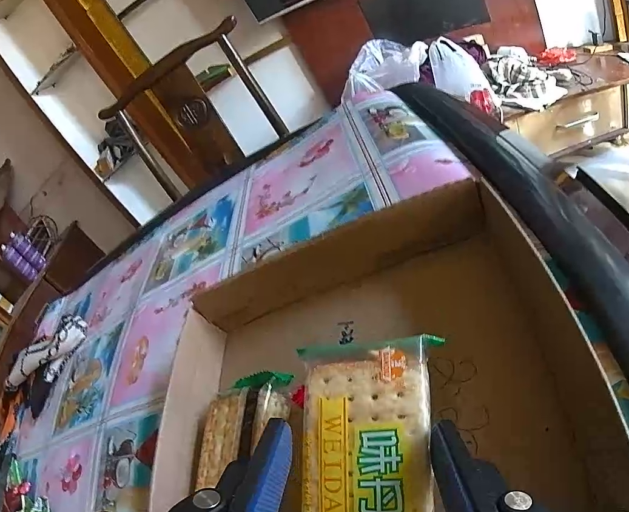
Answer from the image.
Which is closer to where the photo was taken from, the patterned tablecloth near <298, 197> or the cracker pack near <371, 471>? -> cracker pack
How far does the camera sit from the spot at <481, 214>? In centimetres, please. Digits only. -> 19.8
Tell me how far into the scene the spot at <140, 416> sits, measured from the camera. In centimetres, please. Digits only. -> 26.0
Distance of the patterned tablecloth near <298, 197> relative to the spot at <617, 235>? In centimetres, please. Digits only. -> 27.7
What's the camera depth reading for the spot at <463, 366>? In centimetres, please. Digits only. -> 15.7
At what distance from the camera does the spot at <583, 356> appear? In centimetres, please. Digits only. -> 10.1
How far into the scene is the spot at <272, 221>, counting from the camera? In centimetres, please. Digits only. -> 35.9
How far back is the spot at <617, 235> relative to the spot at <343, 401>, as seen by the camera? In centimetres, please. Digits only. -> 4.6
